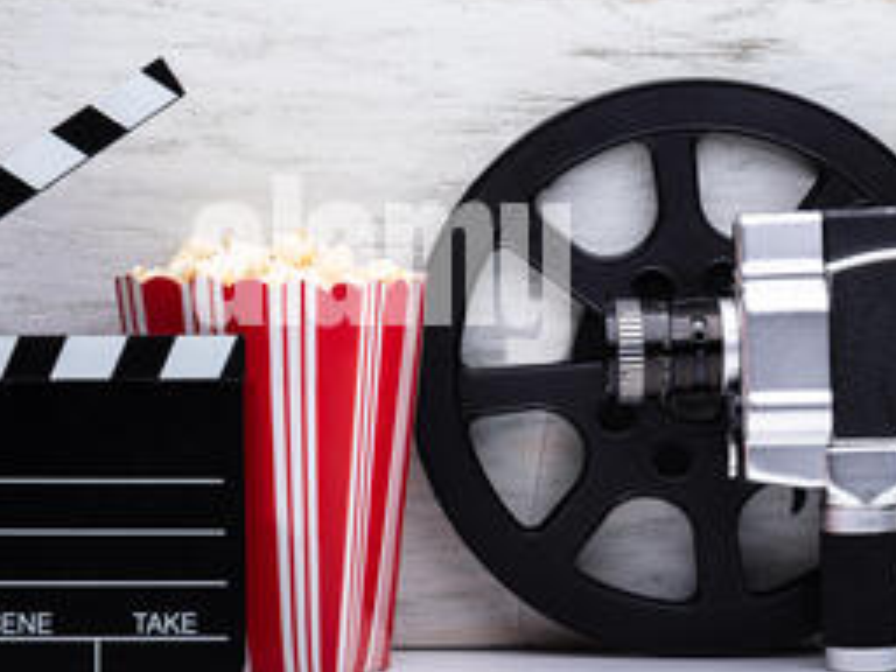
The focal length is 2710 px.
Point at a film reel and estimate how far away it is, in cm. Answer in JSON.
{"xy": [586, 397], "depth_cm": 126.8}
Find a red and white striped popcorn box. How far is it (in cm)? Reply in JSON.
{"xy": [313, 453], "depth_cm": 118.7}
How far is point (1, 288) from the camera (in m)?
1.32
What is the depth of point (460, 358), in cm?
128.4
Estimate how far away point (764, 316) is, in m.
1.19
